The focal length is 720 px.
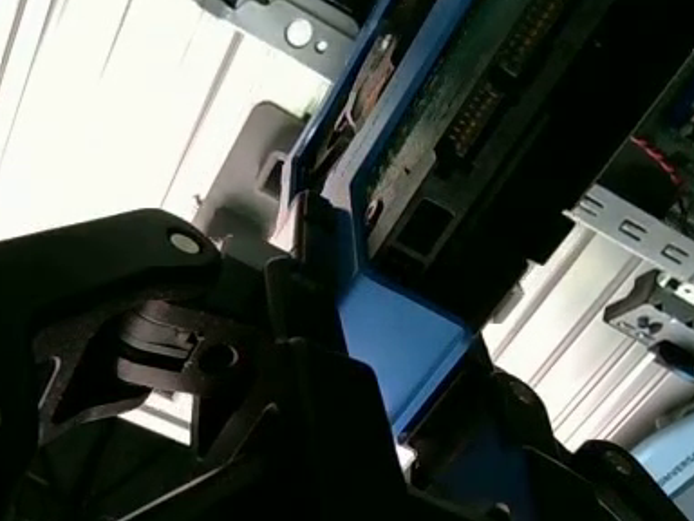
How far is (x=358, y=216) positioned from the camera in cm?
14.5

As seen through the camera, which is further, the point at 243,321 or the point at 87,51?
the point at 87,51

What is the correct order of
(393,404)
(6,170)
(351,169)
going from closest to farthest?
1. (393,404)
2. (351,169)
3. (6,170)

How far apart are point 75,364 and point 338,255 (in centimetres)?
5.8

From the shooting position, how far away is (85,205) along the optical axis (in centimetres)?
47.1

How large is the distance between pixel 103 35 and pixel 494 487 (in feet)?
1.30

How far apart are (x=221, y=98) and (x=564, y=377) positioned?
319 mm

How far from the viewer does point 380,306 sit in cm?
12.5

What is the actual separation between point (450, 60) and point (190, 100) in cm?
32.9

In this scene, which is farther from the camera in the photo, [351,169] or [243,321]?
[351,169]

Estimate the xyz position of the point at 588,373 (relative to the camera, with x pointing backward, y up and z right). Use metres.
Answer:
(-0.538, -0.085, 0.181)

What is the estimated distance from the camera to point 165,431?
1.813ft

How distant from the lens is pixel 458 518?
82mm

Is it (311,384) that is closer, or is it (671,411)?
(311,384)

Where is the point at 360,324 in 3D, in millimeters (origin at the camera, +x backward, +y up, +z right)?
(-126, -11, 2)

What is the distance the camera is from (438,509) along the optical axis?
81mm

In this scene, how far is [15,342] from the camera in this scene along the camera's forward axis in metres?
0.08

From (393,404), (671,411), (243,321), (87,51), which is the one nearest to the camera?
(243,321)

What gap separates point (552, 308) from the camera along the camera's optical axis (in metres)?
0.51

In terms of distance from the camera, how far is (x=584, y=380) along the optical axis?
0.54m

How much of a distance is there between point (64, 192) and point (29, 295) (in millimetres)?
415

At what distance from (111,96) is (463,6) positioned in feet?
1.13

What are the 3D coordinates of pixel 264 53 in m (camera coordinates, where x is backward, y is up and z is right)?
(-0.433, 0.122, -0.049)
